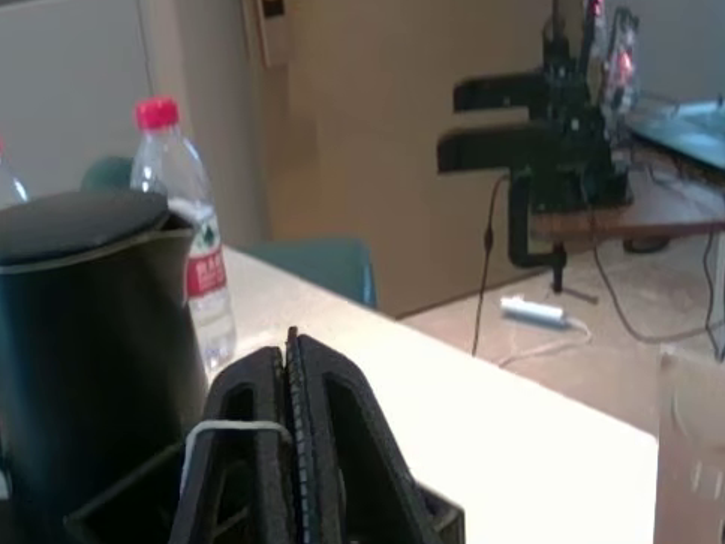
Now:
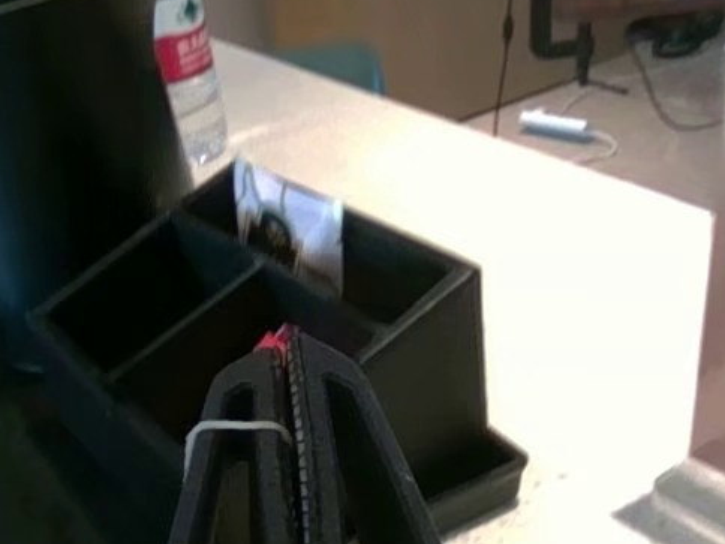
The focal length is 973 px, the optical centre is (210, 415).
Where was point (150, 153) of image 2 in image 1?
[174, 372]
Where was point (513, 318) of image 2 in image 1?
[493, 534]
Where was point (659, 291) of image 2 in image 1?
[621, 516]
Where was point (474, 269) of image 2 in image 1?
[459, 511]
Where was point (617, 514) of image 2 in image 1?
out of view
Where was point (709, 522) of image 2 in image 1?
out of view
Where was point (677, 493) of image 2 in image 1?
out of view
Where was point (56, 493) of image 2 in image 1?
out of view
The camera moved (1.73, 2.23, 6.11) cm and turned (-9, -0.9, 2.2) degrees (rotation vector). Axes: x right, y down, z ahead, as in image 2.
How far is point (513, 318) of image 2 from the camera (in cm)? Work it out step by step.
Match in image 1: (493, 534)
Lens distortion: small
With the camera's turn undone = (493, 534) rotated by (9, 0.9, -2.2) degrees = (509, 370)
Disparity in y = 370 - 318 = 52 px
Pixels from centre = 370 - 415 = -45 px
Depth = (focal length * move down - pixels from centre * move ahead) / disparity = (973 * 2.23 - (-45) * 6.11) / 52 = (2169.79 - (-274.95)) / 52 = 2444.74 / 52 = 47.0 cm
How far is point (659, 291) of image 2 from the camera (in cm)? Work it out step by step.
Match in image 1: (621, 516)
Lens distortion: small
With the camera's turn undone = (621, 516) rotated by (9, 0.9, -2.2) degrees = (639, 347)
Disparity in y = 347 - 291 = 56 px
Pixels from centre = 347 - 415 = -68 px
Depth = (focal length * move down - pixels from centre * move ahead) / disparity = (973 * 2.23 - (-68) * 6.11) / 56 = (2169.79 - (-415.48)) / 56 = 2585.27 / 56 = 46.2 cm
